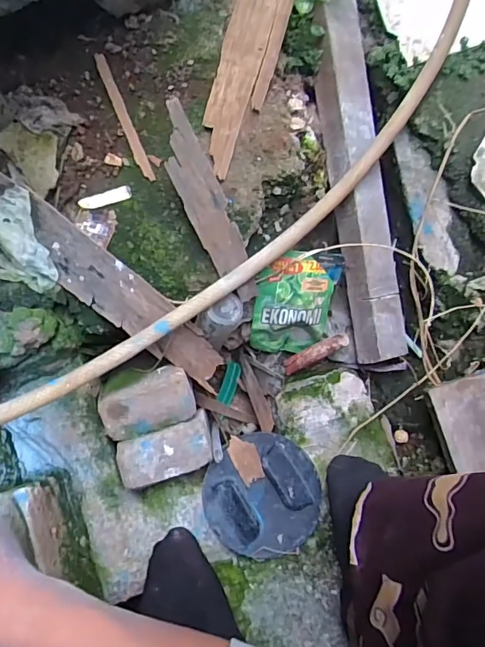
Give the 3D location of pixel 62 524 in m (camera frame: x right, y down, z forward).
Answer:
(-0.196, 0.218, 0.521)

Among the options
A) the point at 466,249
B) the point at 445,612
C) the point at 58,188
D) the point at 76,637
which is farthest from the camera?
the point at 466,249

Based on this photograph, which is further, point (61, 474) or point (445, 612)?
point (61, 474)

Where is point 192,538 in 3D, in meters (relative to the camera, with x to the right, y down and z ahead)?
(-0.059, 0.253, 0.564)

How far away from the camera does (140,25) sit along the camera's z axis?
54.3cm

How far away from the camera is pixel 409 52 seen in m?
0.584

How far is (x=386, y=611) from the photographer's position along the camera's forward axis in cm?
40.2

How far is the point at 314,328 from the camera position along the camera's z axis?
62.6 cm

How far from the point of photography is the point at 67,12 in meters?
0.539

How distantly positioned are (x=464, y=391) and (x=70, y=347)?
44.6 cm

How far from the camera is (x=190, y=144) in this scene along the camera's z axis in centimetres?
51.1

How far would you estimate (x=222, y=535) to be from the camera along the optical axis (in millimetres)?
568

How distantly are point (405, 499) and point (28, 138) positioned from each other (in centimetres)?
53.6

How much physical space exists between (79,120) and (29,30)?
0.392 feet

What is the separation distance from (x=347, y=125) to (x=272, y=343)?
28.8cm

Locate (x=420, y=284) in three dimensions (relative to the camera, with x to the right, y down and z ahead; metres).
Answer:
(0.195, -0.042, 0.525)

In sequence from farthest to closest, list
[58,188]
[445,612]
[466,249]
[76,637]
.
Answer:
[466,249] > [58,188] > [445,612] > [76,637]

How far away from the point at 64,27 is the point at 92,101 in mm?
87

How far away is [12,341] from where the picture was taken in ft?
1.695

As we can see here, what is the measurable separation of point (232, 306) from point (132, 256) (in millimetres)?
129

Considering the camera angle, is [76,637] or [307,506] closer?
[76,637]

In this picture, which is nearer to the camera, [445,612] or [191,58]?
[445,612]

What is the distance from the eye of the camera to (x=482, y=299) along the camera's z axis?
54.9 centimetres
